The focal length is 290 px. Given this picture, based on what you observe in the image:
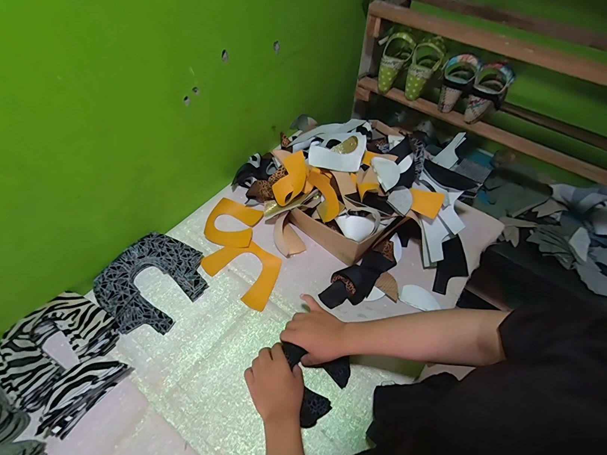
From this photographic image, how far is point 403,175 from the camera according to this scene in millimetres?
633

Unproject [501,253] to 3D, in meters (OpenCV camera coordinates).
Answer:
(0.567, 0.073, 0.842)

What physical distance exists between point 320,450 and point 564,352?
392mm

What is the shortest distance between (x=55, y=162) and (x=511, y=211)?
111.9 cm

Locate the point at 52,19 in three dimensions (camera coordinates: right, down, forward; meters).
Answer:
(-0.308, -0.255, 0.360)

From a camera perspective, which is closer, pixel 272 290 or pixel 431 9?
pixel 272 290

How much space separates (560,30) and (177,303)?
1070 mm

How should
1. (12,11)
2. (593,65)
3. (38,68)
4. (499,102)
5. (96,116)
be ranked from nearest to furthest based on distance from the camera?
1. (12,11)
2. (38,68)
3. (96,116)
4. (593,65)
5. (499,102)

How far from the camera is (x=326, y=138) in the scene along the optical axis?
73.7cm

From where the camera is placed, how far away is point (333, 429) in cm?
48.7

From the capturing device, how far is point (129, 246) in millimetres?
630

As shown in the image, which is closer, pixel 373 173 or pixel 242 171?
pixel 373 173

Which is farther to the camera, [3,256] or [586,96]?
[586,96]

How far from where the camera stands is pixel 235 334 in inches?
22.46

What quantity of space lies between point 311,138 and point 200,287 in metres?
0.458

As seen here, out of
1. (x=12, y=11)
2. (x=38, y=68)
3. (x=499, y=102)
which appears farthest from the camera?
(x=499, y=102)

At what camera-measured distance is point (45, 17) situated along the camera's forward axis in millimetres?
355

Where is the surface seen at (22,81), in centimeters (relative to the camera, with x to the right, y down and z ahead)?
(-35.0, -18.2, 36.6)

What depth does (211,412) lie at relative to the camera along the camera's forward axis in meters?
0.495

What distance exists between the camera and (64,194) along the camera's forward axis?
471mm

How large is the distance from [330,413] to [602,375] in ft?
1.314

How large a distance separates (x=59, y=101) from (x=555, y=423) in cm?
62.1

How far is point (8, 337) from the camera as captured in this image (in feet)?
1.678
